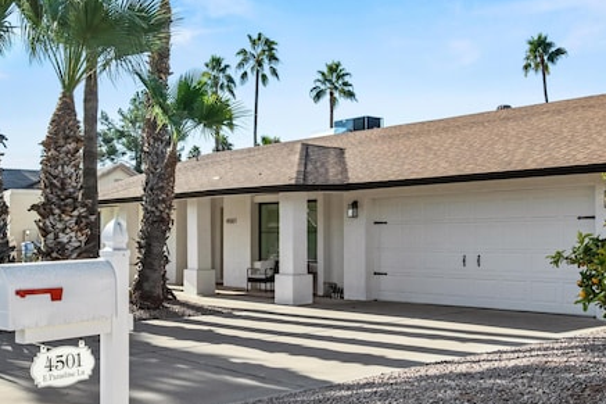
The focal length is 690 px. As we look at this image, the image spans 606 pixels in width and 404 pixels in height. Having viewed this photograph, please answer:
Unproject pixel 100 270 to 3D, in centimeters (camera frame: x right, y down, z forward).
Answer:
(-88, 30, 296)

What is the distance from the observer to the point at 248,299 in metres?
17.2

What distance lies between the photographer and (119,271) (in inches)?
121

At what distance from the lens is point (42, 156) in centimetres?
1217

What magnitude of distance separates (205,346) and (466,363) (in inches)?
153

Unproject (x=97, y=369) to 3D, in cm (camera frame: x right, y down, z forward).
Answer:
(-230, 188, 764)

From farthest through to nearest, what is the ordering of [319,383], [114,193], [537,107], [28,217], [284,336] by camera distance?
1. [28,217]
2. [114,193]
3. [537,107]
4. [284,336]
5. [319,383]

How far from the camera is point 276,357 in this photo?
8998 mm

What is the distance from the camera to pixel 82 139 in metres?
12.4

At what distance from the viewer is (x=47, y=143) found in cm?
1212

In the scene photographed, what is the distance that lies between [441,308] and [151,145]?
6.99 metres

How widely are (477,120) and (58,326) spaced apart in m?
15.3

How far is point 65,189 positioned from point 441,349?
6919mm

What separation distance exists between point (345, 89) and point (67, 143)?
3732 cm

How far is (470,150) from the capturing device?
50.2 ft

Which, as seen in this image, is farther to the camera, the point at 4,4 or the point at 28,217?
the point at 28,217

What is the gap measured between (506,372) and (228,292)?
13673mm

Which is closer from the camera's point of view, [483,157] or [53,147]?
[53,147]

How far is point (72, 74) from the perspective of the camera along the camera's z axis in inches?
480

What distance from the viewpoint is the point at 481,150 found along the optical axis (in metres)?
15.1

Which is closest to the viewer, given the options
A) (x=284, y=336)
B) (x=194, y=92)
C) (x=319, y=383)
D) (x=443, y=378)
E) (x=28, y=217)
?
(x=443, y=378)

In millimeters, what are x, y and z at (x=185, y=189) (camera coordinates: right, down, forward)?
(-3245, -343, 18897)

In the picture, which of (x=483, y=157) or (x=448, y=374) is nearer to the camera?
(x=448, y=374)
